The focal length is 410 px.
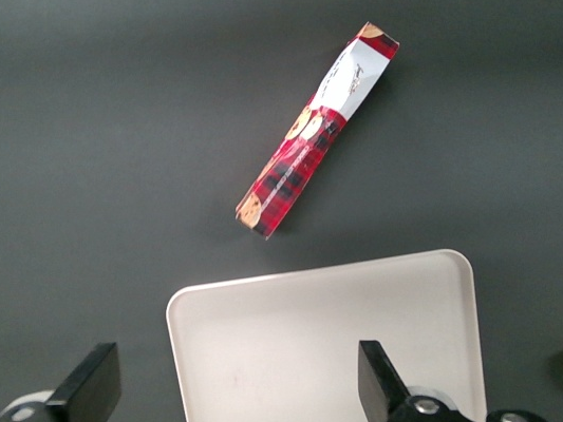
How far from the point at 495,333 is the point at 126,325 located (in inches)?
18.25

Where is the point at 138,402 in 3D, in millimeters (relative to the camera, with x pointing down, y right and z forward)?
(241, -179, 505)

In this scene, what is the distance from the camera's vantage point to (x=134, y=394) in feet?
1.653

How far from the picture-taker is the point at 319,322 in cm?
50.9

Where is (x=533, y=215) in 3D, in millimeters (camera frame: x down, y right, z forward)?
(6, 311, 515)

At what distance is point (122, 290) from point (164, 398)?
146mm

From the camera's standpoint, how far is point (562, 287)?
1.720 feet

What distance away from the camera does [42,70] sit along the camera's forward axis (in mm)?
470

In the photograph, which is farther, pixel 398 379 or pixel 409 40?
pixel 409 40

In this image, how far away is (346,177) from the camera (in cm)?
50.0

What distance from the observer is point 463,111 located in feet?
1.641

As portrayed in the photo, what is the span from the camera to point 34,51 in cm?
46.8

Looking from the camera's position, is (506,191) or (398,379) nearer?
(398,379)

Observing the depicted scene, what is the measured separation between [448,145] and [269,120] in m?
0.218

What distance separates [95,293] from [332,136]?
340mm

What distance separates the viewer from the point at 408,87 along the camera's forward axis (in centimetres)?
49.5

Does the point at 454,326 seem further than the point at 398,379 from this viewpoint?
Yes

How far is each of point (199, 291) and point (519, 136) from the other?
1.422 feet

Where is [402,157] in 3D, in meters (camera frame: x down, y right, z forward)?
(-0.065, 0.147, 0.502)

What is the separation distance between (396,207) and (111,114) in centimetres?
36.1

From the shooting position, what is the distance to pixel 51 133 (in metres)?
0.476
